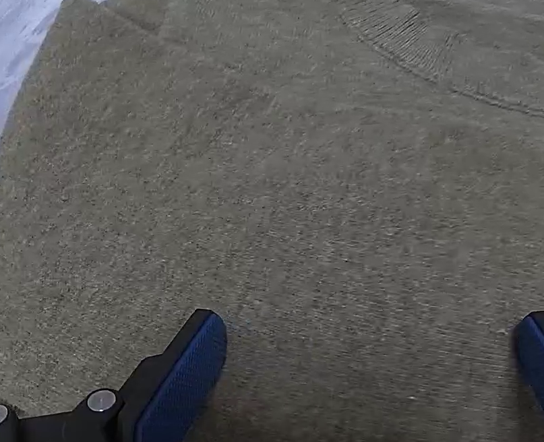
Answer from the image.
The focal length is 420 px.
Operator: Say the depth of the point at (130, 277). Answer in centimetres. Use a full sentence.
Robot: The point at (130, 277) sits 12.8cm from the camera.
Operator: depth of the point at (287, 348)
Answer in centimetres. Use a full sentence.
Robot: The range from the camera to the point at (287, 348) is 11.5cm.
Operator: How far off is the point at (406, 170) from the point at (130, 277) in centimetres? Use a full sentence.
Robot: The segment joining the point at (130, 277) and the point at (406, 170) has a length of 9.8cm.
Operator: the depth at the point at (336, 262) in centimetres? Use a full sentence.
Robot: The camera depth at the point at (336, 262) is 12.4cm.
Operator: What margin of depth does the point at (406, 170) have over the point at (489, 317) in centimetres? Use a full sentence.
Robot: Seen from the camera, the point at (406, 170) lies further off than the point at (489, 317) by about 2.4cm.
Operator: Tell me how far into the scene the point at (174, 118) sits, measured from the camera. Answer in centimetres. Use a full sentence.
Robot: The z-distance from the camera to the point at (174, 118) is 15.1cm.
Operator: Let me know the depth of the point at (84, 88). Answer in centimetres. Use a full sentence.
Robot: The camera is separated from the point at (84, 88) by 15.7cm.
